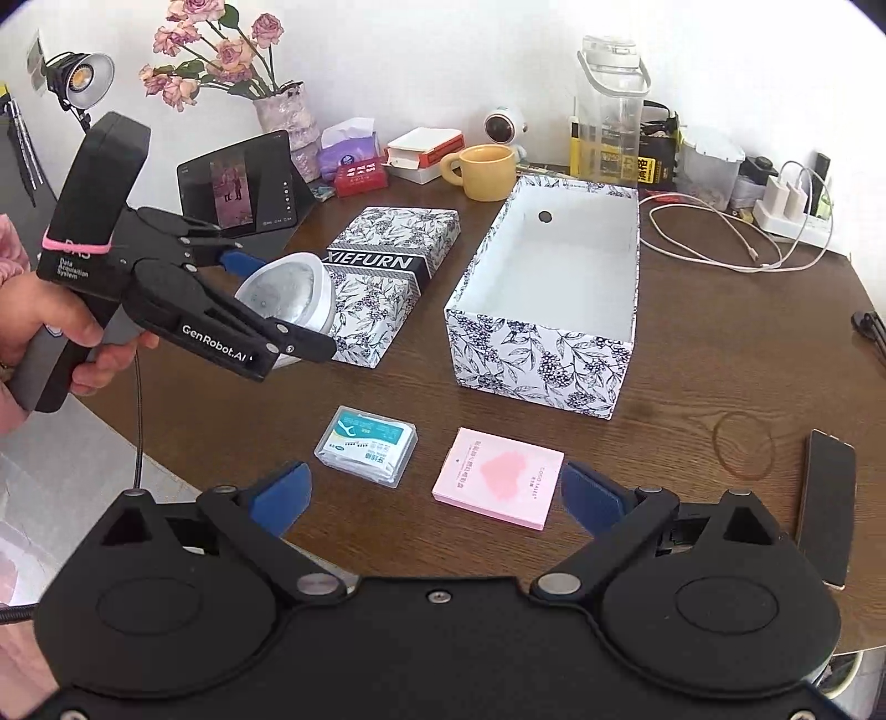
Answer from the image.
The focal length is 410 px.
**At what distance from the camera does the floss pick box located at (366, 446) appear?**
35.3cm

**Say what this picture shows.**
A hand-held gripper holds a round white object over a brown wooden table with an open patterned box, its lid, small packages, a mug, a phone and a vase of flowers, while another gripper's jaws show in the foreground.

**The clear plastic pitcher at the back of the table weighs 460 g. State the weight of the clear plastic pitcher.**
460 g

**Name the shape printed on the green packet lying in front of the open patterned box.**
The packet is pink, with a heart on it.

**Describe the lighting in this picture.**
Bright and fairly even.

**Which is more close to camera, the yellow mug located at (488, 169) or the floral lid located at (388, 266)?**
the floral lid

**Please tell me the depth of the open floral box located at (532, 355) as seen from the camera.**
33.5cm

